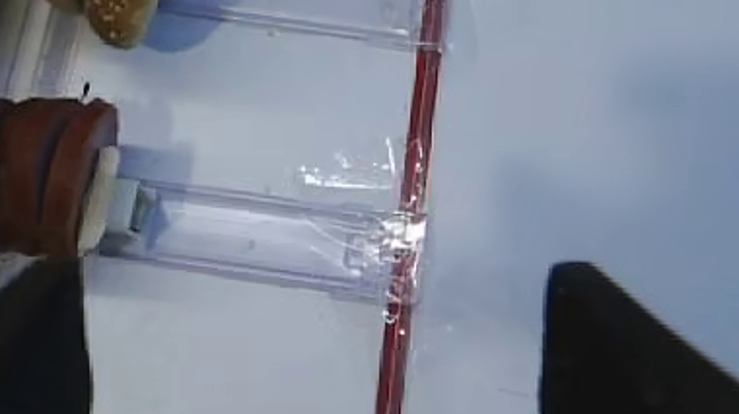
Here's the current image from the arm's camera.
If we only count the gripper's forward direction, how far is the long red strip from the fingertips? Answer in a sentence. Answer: Measured along the approach axis, the fingertips are short of the long red strip by 21.0cm.
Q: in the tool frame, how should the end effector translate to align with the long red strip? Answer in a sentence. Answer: The horizontal and vertical correction to target the long red strip is 3.2cm right and 18.7cm down.
